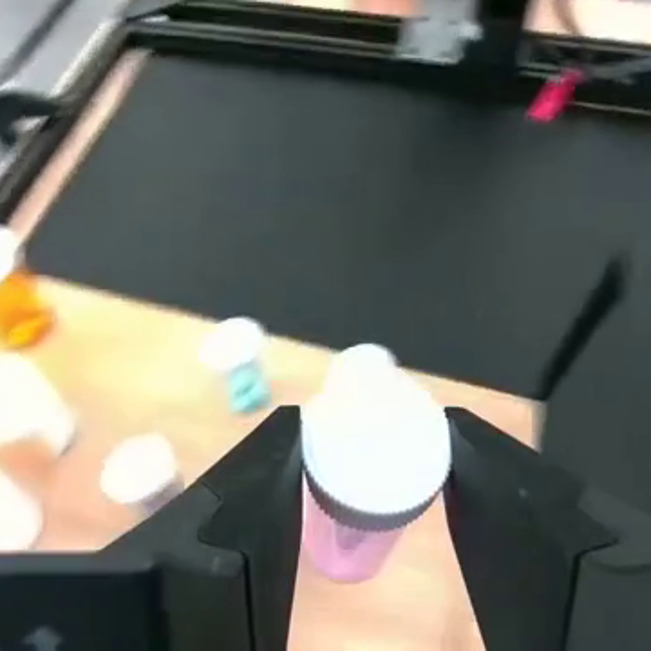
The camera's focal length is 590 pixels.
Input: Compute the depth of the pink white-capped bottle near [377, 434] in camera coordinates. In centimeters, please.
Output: 8.8 cm.
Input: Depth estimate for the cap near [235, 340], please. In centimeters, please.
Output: 28.2 cm.
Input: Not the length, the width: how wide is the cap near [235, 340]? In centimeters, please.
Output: 2.2 cm.
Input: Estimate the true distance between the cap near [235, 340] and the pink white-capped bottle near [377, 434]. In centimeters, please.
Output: 20.1 cm.
